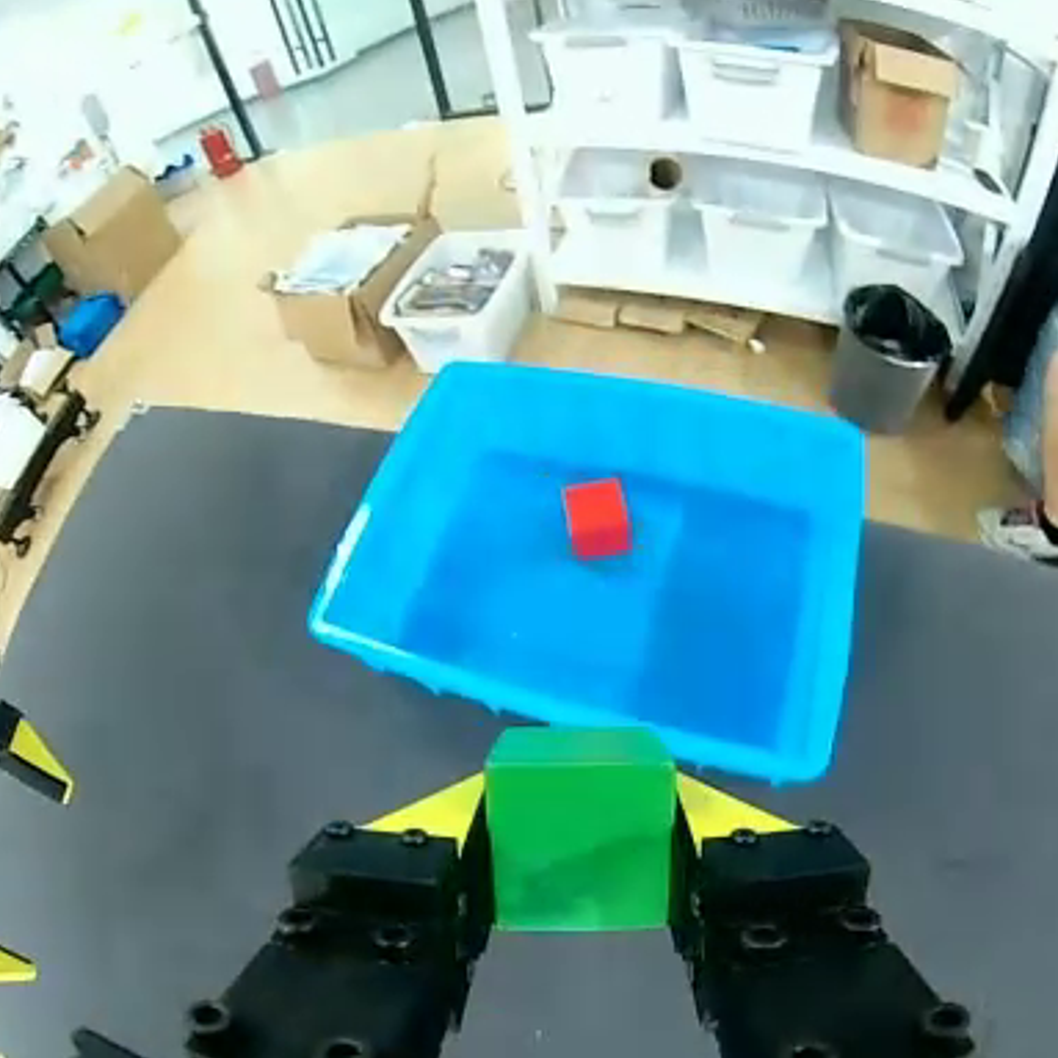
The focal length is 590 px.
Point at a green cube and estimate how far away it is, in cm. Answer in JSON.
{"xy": [578, 802], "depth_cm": 9.6}
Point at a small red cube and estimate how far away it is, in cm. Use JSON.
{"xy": [598, 520], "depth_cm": 28.9}
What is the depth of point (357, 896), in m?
0.069
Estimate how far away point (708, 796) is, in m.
0.102
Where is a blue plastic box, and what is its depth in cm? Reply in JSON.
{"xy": [703, 636], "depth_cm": 28.9}
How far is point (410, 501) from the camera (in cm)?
29.3
